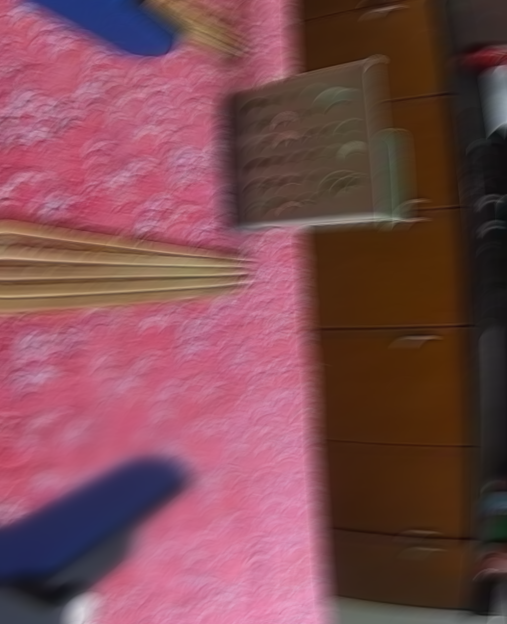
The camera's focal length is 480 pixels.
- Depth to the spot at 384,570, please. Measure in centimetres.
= 165.0
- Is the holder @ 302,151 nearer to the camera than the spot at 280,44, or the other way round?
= holder @ 302,151
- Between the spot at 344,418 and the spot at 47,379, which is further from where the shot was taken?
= spot at 344,418
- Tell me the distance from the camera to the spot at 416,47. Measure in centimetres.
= 136.6
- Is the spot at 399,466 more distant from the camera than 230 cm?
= no
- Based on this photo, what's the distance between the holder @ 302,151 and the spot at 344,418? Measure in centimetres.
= 141.8
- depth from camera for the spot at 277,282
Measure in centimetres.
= 49.7
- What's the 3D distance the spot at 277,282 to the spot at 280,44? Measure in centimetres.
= 27.6
